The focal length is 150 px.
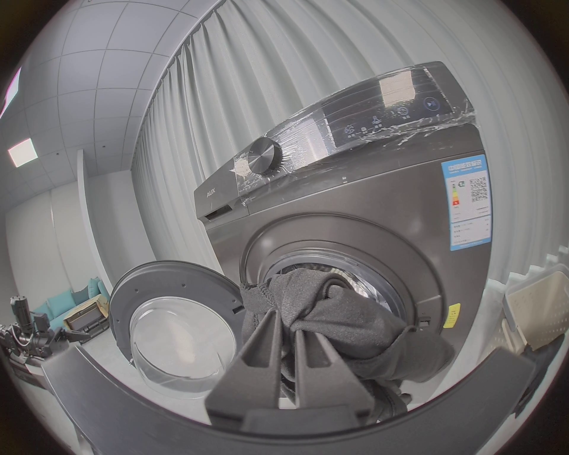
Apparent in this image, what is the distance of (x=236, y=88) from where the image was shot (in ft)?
2.56

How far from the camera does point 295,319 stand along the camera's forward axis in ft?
0.23

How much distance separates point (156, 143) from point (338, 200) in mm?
2544

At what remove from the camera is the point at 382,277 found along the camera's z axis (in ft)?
0.68

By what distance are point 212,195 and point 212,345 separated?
39.9 cm

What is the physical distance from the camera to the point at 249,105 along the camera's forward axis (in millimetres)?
767

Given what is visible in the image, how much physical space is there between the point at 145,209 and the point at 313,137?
3831mm

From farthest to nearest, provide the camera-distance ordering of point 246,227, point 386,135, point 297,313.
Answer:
point 246,227 → point 386,135 → point 297,313

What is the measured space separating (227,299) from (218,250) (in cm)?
13.9

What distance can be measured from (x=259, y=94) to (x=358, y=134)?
95.9cm

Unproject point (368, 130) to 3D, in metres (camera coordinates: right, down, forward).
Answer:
(0.097, -0.112, 0.147)

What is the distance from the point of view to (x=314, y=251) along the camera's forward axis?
10.01 inches

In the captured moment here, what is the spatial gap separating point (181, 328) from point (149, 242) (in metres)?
4.11

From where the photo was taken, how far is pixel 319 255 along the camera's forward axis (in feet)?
0.82

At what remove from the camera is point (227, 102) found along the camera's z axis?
85.0 cm

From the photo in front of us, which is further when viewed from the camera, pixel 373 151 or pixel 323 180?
pixel 323 180

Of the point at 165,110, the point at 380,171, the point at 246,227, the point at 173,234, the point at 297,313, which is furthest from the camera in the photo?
the point at 173,234

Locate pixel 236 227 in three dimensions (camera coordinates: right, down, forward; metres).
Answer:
(-0.108, 0.003, 0.335)

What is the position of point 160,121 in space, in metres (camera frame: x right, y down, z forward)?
(-1.590, -1.340, 1.385)

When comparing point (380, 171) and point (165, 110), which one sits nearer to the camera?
point (380, 171)

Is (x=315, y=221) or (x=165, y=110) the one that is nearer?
(x=315, y=221)

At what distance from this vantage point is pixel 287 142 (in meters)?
0.21

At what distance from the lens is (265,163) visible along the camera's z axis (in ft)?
0.73
